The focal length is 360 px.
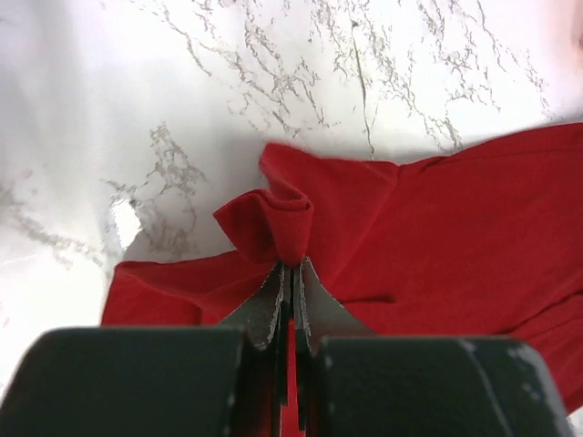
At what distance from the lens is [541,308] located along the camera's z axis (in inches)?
14.29

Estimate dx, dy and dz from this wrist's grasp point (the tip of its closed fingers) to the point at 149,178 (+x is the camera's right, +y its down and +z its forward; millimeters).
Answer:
(-99, -47, 96)

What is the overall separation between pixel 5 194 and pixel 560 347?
0.52 meters

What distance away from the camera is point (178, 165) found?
24.8cm

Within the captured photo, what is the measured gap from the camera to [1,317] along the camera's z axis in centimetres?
23.7

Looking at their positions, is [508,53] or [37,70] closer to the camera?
[37,70]

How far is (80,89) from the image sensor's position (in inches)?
8.78

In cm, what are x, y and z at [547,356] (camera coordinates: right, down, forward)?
(27.1, 14.7, 38.0)

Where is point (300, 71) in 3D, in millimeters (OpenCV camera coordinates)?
(3, -108, 258)

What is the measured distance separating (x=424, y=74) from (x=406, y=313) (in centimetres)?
20.5

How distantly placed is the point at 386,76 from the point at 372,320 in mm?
203

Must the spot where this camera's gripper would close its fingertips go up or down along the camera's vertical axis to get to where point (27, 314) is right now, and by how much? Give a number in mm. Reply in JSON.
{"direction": "down", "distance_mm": 46}

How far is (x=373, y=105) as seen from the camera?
279 mm

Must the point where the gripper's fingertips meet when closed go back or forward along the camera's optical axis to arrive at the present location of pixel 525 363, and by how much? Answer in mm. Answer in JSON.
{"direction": "back", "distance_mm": 117}

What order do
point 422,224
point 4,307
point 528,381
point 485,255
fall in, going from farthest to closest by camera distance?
point 485,255 > point 422,224 > point 4,307 > point 528,381

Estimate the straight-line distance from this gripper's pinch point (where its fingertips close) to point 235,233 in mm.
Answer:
31

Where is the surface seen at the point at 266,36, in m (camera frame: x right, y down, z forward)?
(-0.021, -0.127, 0.247)

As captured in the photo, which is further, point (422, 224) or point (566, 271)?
point (566, 271)

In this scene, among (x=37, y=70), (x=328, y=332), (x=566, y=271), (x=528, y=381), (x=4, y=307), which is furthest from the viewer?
(x=566, y=271)

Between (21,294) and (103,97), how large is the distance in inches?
5.64

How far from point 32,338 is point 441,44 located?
37.6 cm

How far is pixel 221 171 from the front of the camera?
257mm

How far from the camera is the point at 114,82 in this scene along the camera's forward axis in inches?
8.94

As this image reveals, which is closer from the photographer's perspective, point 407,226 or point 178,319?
point 178,319

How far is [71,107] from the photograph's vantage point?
224 millimetres

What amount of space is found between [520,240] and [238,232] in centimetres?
30.0

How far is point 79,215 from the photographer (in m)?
0.24
